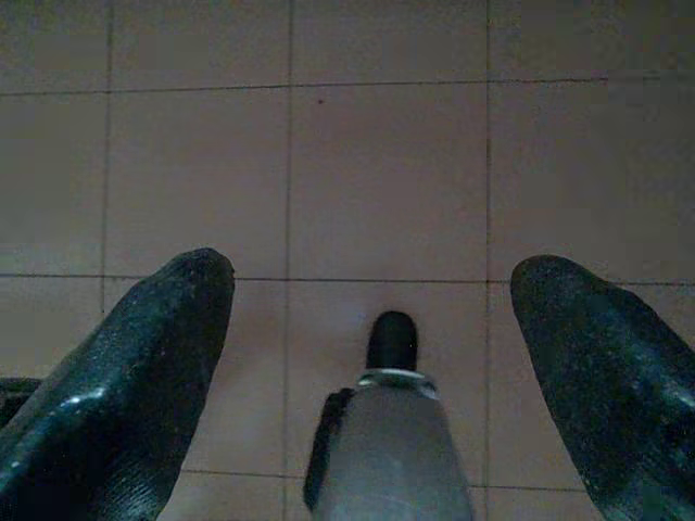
### Compute the norm of the vector from the surface at (238, 119) to the surface at (450, 300). In inches, please.
16.7 inches

### I'd like the distance from the camera to the surface at (320, 176). In inches, please.
26.1 inches

### From the camera's point of view, which is nearer: the surface at (513, 76) or the surface at (369, 495)?
the surface at (369, 495)

### In terms of distance to the camera, which is greater: the surface at (205, 265) or the surface at (647, 283)?
the surface at (647, 283)

### how far between the surface at (320, 176) and the surface at (369, 495)
In inches, please.
21.3 inches

### For this image, is the surface at (238, 119) less than 40 inches away from the camera?
yes

### Find the depth of the surface at (450, 300). In inches, please.
25.1 inches

